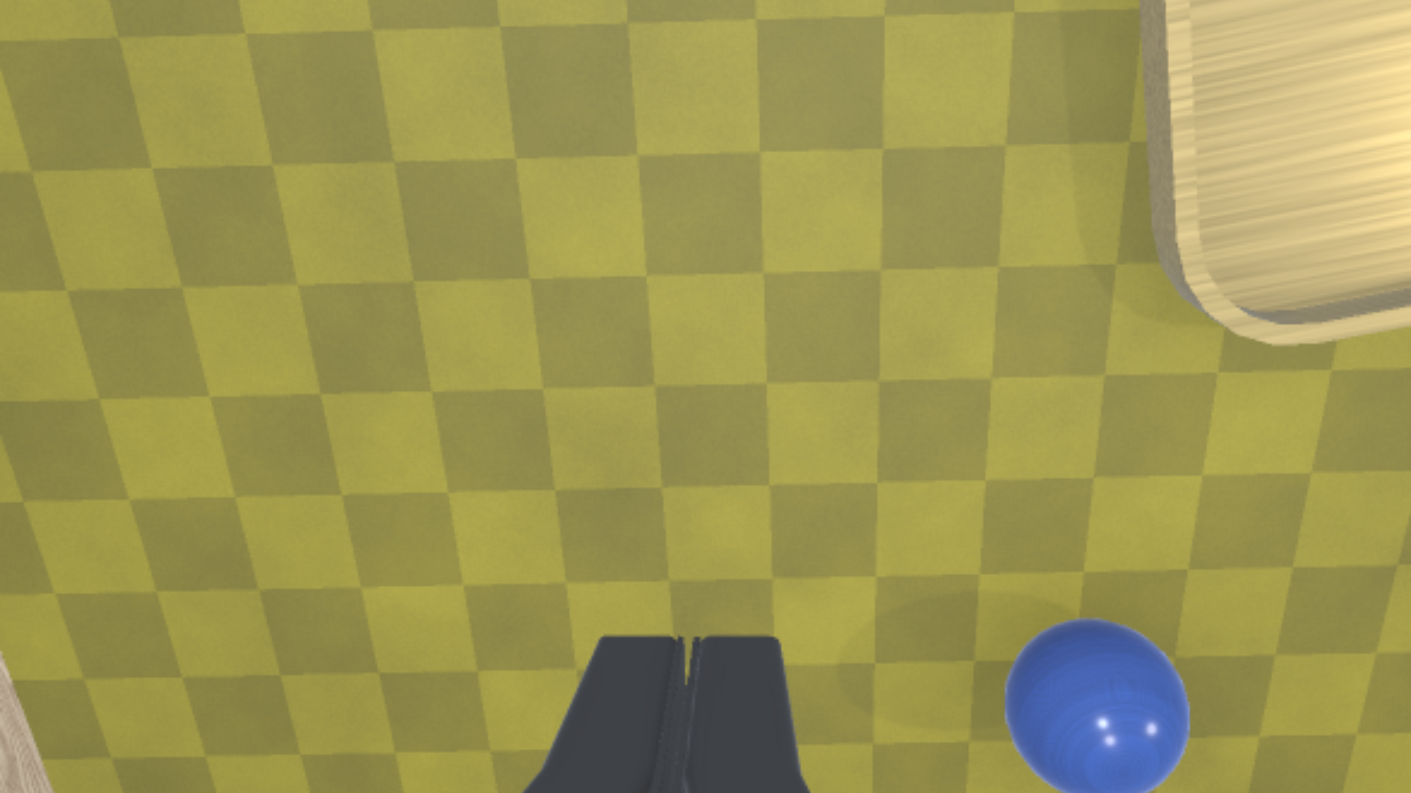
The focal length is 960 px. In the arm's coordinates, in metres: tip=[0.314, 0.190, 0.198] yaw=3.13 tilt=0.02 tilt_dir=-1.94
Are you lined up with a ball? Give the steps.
Ball: pixel (1097, 710)
Going straight down, the gripper lands at: (732, 378)
Gap right in the picture ≈ 0.082 m
Gap up in the picture ≈ -0.065 m
Picture right, in the arm's axes = (cos(yaw), sin(yaw)) = (cos(3.13), sin(3.13)) = (-1.000, 0.012)
Picture up, in the arm's axes = (-sin(yaw), cos(yaw)) = (-0.012, -1.000)
Move = gap right · picture right + gap up · picture up = 0.082 · (-1.000, 0.012) + (-0.065) · (-0.012, -1.000) = (-0.081, 0.066) m
Goal = tip + move = (0.314, 0.190) + (-0.081, 0.066) = (0.233, 0.256) m
Length of the move = √((-0.081)² + 0.066²) = 0.104 m
Lined up (within 0.02 m)? 0.104 ≥ 0.02, so no
